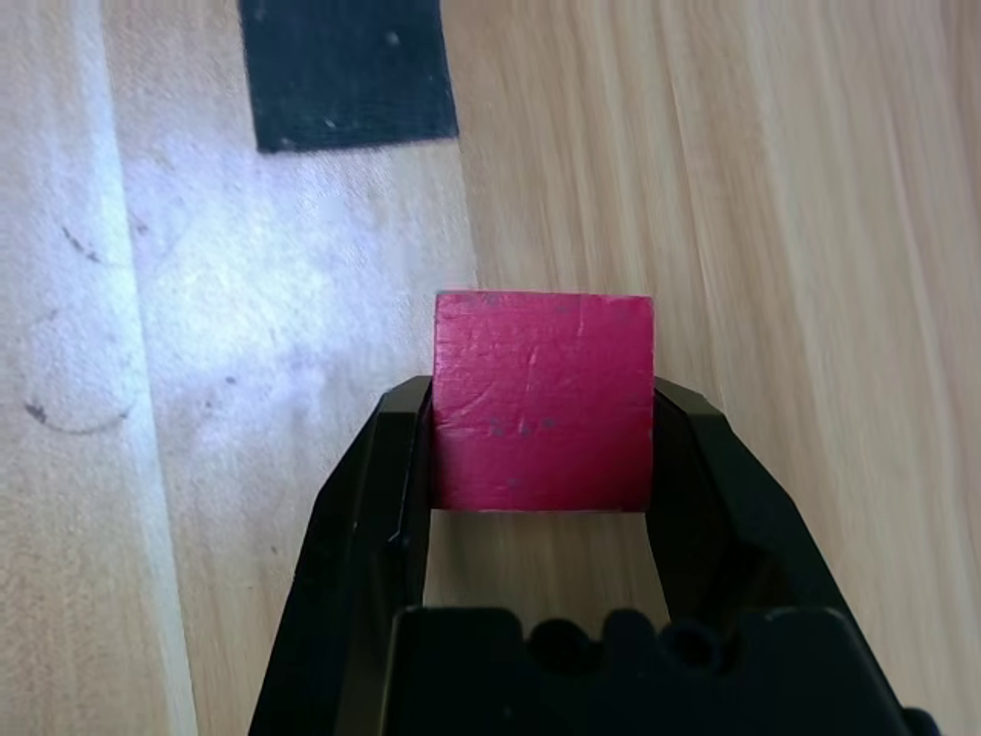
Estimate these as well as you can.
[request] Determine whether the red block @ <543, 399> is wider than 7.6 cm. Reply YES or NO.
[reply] NO
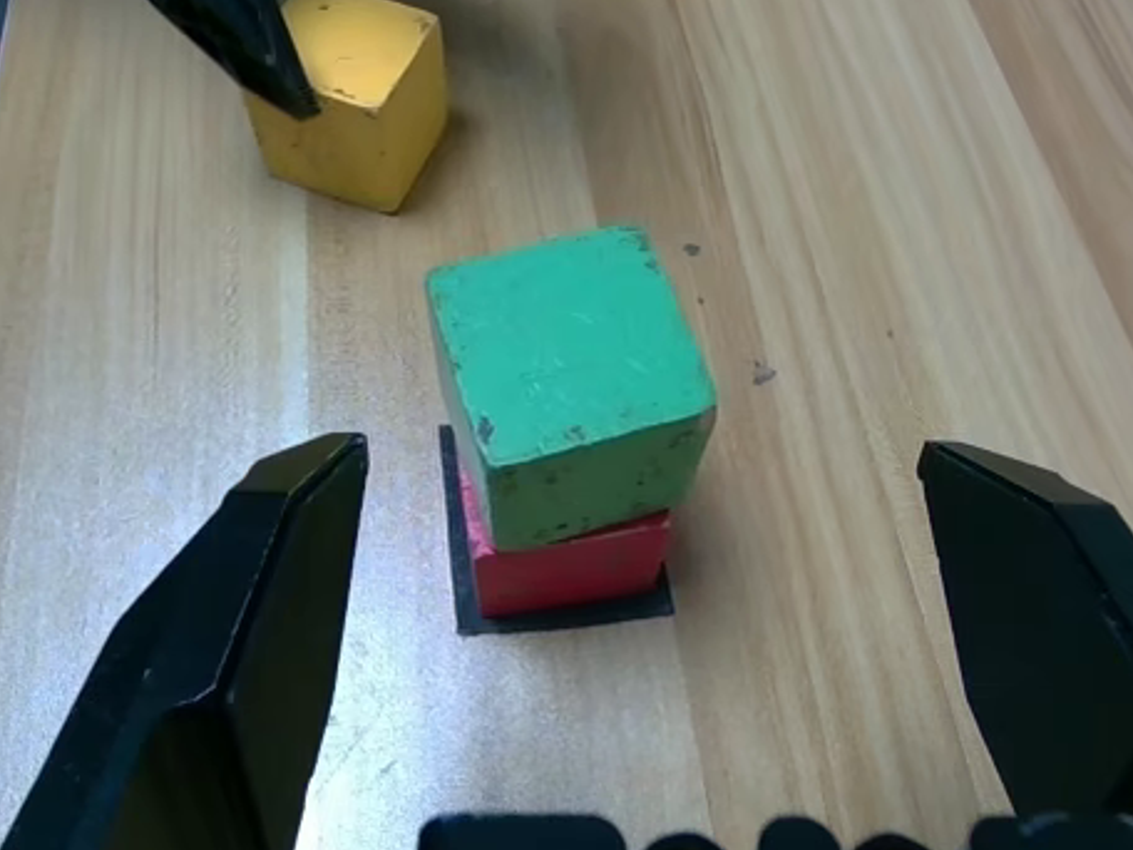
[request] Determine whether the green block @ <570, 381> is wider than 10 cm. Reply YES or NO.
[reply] NO
